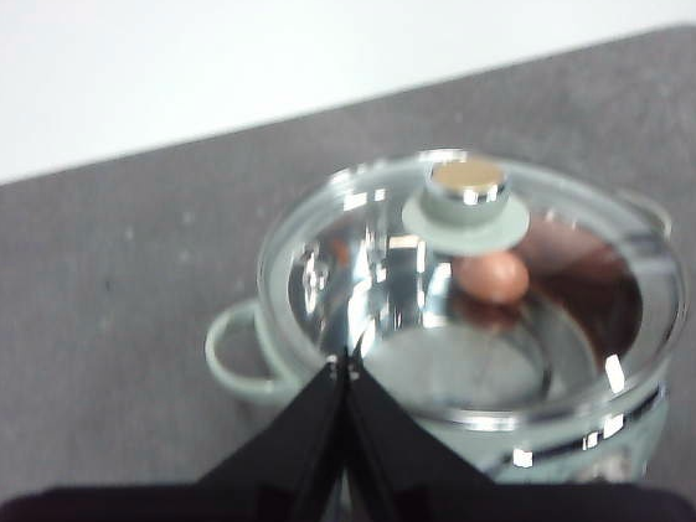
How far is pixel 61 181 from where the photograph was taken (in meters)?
0.72

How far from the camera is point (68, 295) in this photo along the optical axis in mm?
547

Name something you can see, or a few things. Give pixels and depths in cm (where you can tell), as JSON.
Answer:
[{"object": "egg", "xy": [491, 277], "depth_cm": 38.1}, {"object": "glass lid", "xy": [470, 298]}]

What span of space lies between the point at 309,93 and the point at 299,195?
0.777 ft

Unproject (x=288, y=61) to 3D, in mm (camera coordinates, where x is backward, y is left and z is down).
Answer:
(-778, 82, -276)

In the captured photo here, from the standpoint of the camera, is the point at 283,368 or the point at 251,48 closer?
the point at 283,368

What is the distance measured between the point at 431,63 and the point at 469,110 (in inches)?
4.97

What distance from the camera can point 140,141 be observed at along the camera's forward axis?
768 millimetres

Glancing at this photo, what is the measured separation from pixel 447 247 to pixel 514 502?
242mm

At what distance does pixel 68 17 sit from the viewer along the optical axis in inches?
25.73

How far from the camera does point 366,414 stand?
9.9cm

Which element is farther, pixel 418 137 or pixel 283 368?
pixel 418 137

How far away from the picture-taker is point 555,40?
0.92 metres

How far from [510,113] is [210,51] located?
408 mm

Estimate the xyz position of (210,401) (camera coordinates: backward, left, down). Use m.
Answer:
(-0.436, 0.107, 0.109)

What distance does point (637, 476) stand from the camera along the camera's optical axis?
1.187 ft

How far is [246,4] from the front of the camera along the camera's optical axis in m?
0.71

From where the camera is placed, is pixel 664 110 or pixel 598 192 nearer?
pixel 598 192
